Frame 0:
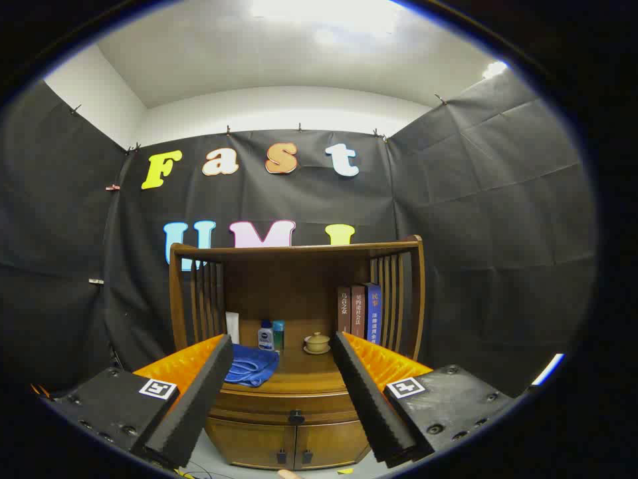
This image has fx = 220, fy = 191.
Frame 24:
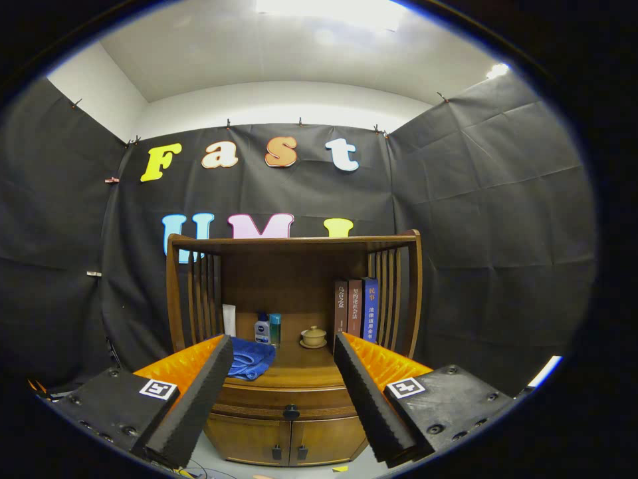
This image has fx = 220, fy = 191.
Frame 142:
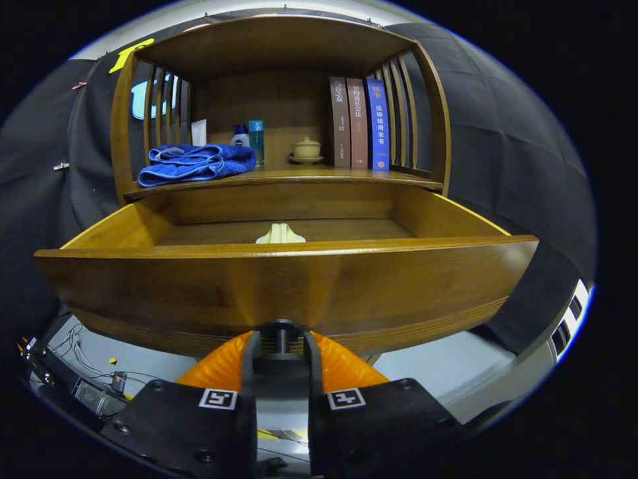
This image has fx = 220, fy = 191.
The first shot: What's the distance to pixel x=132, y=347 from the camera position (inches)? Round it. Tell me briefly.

Pixel x=132, y=347 sits about 31 inches away.

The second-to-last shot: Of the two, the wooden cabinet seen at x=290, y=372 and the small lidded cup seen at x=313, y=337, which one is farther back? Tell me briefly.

It's the small lidded cup.

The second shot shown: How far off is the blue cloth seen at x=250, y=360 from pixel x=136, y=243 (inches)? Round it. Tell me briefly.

I get 41 inches.

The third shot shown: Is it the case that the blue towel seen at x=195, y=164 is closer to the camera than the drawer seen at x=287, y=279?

No.

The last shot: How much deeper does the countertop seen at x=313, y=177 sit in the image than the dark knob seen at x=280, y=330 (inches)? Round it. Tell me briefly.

6 inches farther.

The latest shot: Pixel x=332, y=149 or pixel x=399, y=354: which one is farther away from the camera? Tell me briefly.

Pixel x=399, y=354.

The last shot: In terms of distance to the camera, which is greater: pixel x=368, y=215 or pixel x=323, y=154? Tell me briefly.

It would be pixel x=323, y=154.

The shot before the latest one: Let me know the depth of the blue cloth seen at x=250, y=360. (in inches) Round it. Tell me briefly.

Close to 17 inches.

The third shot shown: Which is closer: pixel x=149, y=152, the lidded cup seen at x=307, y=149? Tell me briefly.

That would be pixel x=149, y=152.

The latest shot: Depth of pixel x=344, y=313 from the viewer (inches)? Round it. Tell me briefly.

It's about 6 inches away.

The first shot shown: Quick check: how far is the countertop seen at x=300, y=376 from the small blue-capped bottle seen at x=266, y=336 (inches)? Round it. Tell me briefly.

~9 inches

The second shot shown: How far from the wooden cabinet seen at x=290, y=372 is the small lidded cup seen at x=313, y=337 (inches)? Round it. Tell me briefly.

They're about 7 inches apart.

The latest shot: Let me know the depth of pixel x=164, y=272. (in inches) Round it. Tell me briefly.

About 4 inches from the camera.

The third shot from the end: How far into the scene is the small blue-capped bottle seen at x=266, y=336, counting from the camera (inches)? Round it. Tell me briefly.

Maybe 25 inches.

